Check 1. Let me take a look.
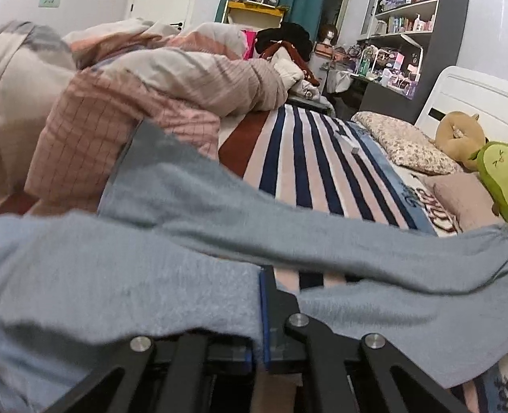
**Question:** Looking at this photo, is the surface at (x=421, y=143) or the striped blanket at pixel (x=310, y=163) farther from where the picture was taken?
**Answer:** It's the surface at (x=421, y=143).

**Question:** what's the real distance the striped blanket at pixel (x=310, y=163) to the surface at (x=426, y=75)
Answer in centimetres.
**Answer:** It's about 128.0 cm.

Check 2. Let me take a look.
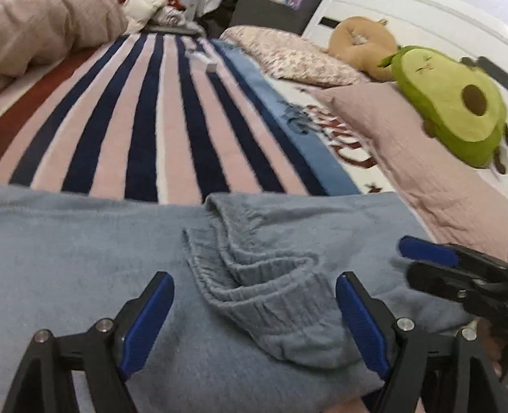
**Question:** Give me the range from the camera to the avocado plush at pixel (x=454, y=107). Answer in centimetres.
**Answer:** Approximately 40.6 cm.

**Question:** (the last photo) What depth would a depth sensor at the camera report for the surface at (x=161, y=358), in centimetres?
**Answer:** Estimated at 11.4 cm.

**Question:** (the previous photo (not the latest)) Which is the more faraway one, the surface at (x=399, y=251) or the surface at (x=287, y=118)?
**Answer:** The surface at (x=287, y=118) is further away.

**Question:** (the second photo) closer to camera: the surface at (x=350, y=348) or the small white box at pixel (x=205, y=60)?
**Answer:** Should be the surface at (x=350, y=348).

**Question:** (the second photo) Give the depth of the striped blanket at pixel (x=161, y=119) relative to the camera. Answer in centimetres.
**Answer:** Approximately 31.4 cm.

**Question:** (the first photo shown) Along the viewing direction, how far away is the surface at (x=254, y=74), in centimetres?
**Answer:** It's about 68.3 cm away.

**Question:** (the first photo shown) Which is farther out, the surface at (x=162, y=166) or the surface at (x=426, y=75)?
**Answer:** the surface at (x=426, y=75)

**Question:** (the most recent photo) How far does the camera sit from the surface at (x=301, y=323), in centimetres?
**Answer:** Its depth is about 13.0 cm.

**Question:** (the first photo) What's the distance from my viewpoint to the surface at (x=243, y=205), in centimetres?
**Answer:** About 34.9 cm.

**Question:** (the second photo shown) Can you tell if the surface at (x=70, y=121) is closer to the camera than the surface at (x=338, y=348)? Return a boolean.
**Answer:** false

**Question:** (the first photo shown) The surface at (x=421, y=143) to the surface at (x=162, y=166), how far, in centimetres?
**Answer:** Best guess: 114.4 cm.

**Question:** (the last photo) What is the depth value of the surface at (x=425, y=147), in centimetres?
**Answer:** Close to 39.3 cm.

